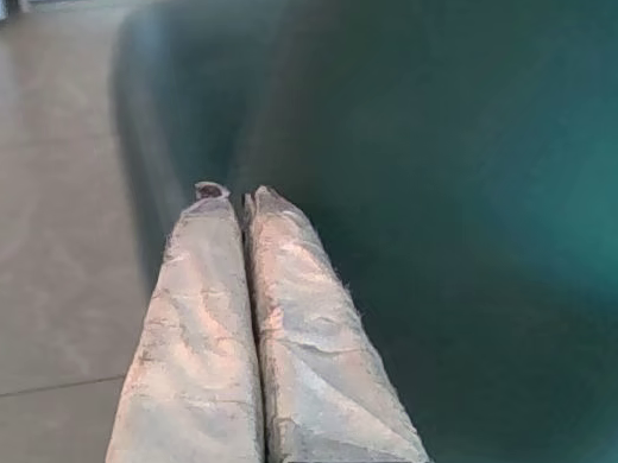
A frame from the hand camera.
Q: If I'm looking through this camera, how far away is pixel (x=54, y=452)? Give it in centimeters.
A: Around 89.0cm.
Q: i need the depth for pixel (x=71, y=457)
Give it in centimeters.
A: Around 88.8cm.
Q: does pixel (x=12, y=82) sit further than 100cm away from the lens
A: Yes.
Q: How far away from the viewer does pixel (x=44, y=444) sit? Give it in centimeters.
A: Around 89.7cm.
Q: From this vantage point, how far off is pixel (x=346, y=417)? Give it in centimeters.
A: Around 8.8cm.
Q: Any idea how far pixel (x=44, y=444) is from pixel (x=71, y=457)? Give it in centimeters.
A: Around 4.1cm.
